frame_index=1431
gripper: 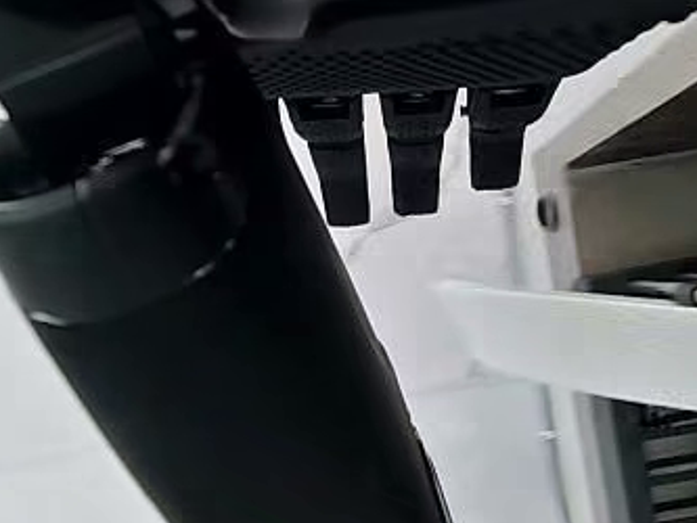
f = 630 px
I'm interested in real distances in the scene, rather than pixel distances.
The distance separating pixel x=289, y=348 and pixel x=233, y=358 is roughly 0.6 centimeters.
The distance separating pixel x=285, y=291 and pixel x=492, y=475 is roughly 52.0 centimeters.
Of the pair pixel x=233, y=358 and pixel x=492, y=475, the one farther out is pixel x=492, y=475.
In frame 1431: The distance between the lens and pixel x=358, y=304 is 7.6 centimeters.
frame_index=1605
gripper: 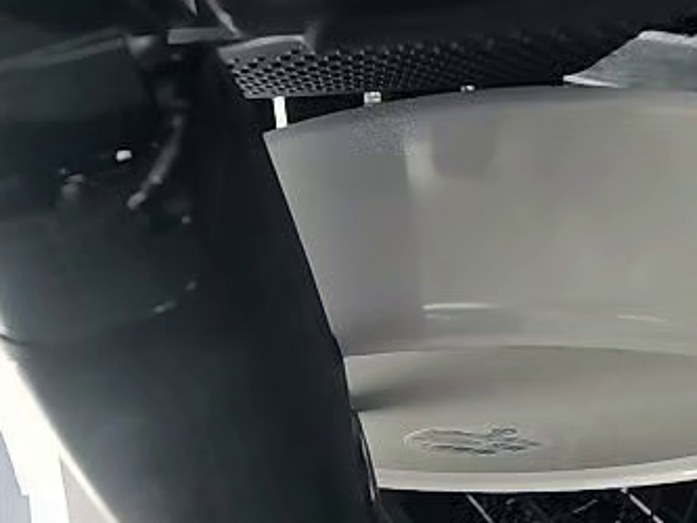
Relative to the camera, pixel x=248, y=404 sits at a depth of 6.8 centimeters.
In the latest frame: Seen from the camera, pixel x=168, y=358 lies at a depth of 6.2 centimeters.
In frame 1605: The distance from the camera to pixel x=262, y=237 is 6.4 centimeters.
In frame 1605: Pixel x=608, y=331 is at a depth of 10.1 centimeters.
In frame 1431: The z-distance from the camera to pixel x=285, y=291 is 6.5 centimeters.
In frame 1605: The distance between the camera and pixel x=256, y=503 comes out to 7.5 centimeters.
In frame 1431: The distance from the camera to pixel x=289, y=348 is 6.6 centimeters.
